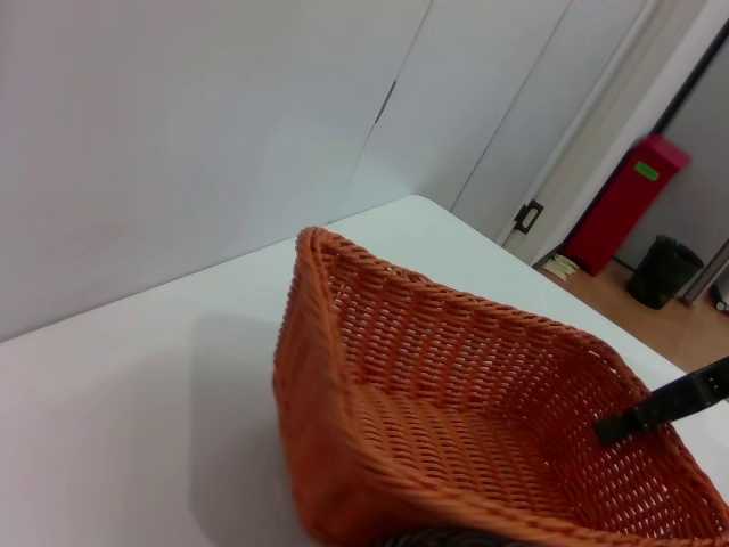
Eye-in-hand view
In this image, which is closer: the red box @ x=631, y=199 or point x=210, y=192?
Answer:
point x=210, y=192
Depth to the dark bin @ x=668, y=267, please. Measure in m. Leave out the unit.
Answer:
3.116
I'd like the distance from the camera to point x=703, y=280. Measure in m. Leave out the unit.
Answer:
3.189
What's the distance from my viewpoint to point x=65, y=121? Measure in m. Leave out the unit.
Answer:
0.356
